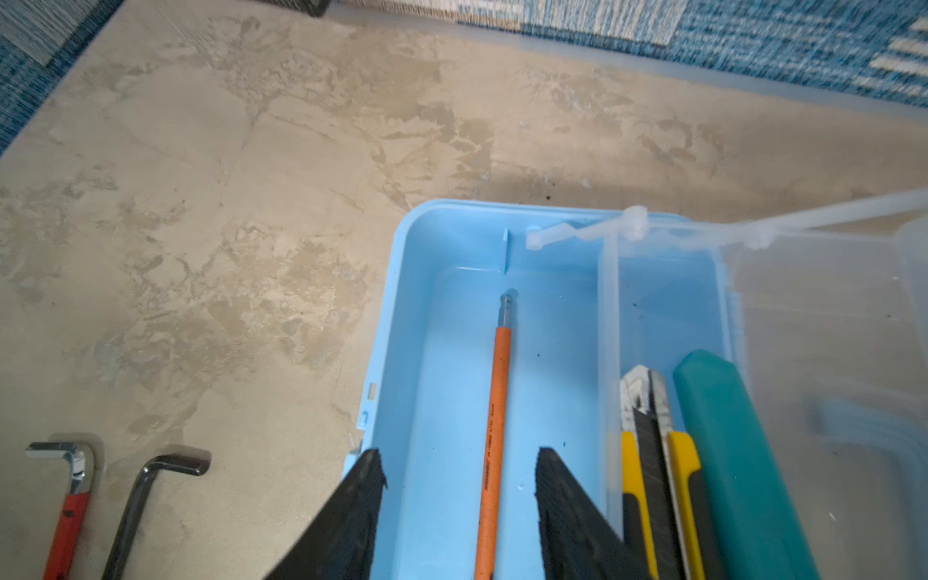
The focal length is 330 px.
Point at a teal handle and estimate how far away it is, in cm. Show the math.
Location: (761, 538)
Opposite edges: (706, 481), (773, 459)
Apparent span = sqrt((773 - 706)**2 + (481 - 459)**2) = 71 px
Physical span ~ 2.5 cm
Distance from the camera = focal length * physical span / apparent span = 330 * 2.5 / 71 = 11.6 cm
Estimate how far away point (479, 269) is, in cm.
23.2
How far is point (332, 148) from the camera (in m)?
0.284
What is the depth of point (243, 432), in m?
0.223
